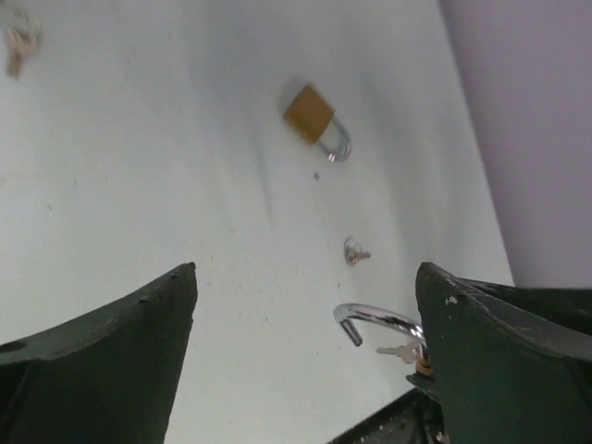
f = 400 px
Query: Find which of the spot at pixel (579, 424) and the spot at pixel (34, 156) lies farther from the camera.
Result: the spot at pixel (34, 156)
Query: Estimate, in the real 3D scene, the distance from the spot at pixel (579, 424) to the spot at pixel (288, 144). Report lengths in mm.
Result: ~435 mm
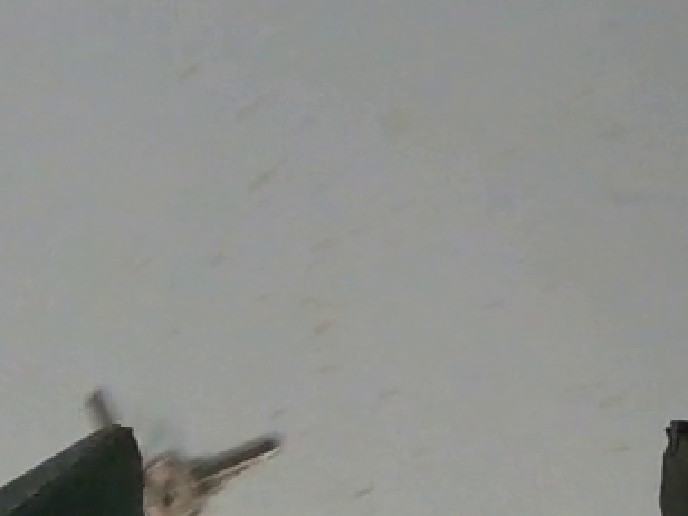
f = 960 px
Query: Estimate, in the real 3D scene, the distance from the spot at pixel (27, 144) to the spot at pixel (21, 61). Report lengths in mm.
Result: ~21 mm
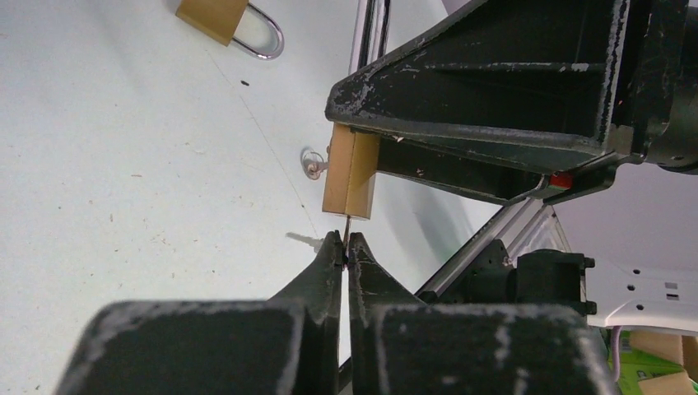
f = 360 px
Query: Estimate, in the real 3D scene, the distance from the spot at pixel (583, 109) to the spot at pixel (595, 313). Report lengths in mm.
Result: ~333 mm
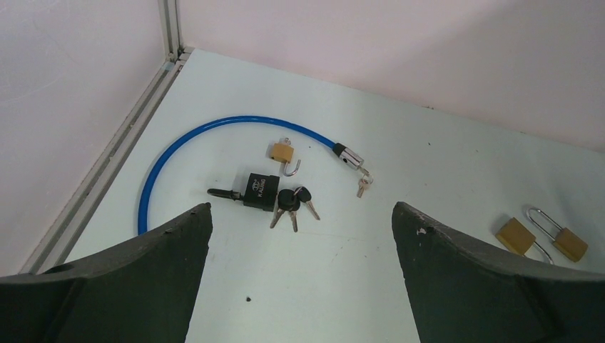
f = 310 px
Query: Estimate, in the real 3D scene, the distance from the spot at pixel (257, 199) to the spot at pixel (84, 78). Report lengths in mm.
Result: ~300 mm
